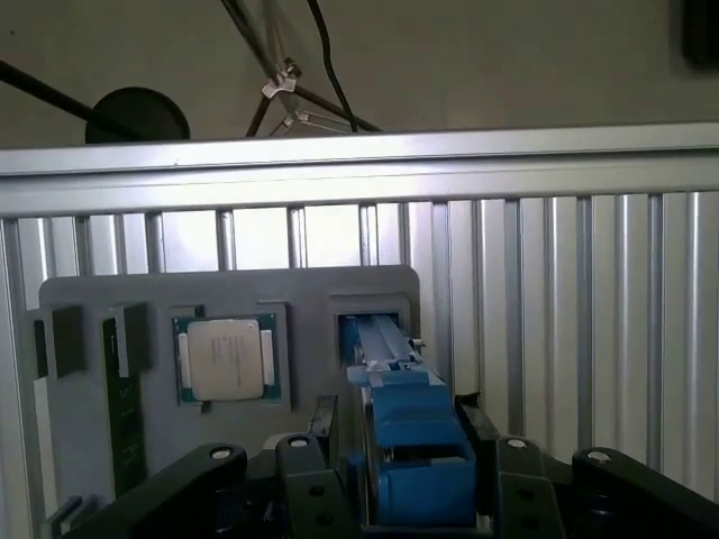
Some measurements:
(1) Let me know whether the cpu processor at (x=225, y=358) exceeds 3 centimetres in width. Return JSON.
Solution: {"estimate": true}
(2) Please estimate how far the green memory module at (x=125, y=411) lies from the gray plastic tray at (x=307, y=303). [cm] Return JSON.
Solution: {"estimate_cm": 10.9}
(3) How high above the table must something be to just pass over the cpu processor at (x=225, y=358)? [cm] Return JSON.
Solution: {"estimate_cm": 1.9}
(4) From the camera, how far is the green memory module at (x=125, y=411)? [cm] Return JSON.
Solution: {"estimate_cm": 22.9}
